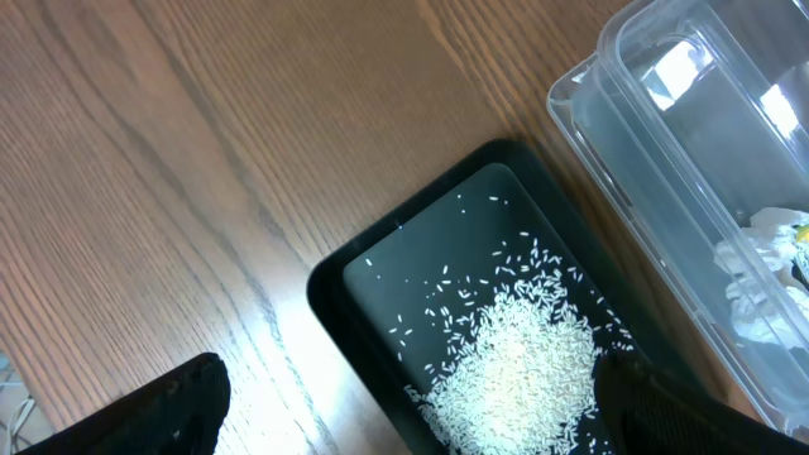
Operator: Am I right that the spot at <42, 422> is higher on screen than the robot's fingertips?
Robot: No.
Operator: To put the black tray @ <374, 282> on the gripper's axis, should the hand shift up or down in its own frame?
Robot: It's down.
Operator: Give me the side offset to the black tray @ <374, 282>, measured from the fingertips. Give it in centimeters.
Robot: My estimate is 2.5 centimeters left.
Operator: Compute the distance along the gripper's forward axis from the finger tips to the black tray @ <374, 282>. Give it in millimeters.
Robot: The black tray @ <374, 282>: 202 millimeters.
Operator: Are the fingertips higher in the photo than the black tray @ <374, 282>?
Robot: No.
